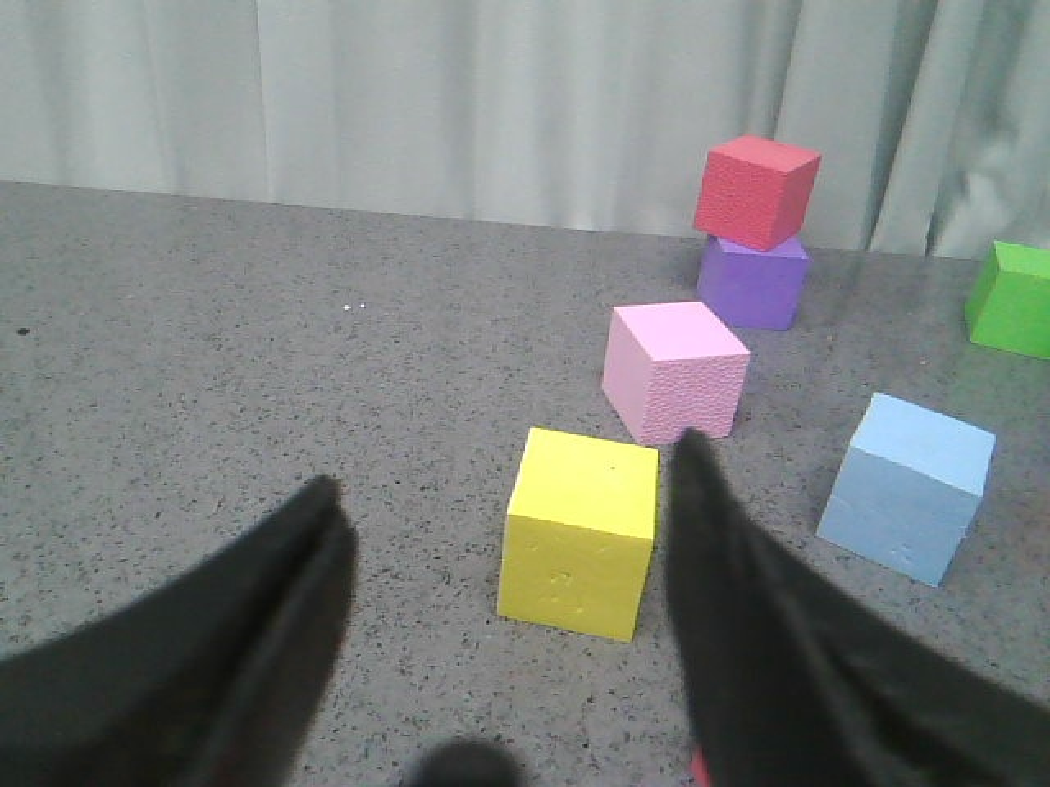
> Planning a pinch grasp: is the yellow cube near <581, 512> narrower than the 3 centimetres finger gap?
no
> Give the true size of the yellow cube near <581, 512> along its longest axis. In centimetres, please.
8.3 centimetres
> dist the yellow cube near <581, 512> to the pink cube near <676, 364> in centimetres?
14.3 centimetres
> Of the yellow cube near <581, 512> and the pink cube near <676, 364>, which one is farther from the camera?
the pink cube
